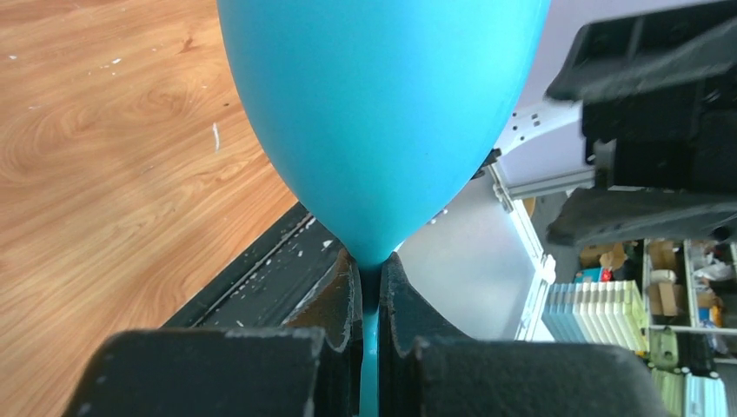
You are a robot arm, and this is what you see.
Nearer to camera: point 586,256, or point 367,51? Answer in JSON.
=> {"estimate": "point 367,51"}
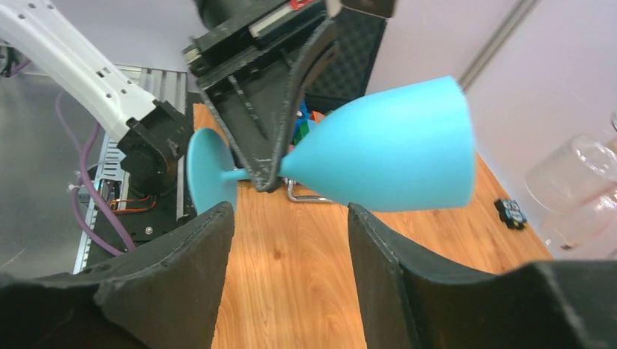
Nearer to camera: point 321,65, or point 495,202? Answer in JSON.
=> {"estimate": "point 321,65"}
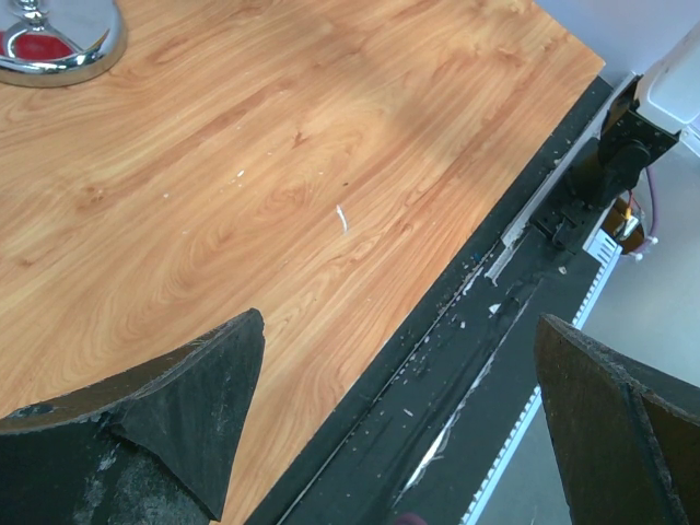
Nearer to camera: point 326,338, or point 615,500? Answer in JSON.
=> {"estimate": "point 615,500"}
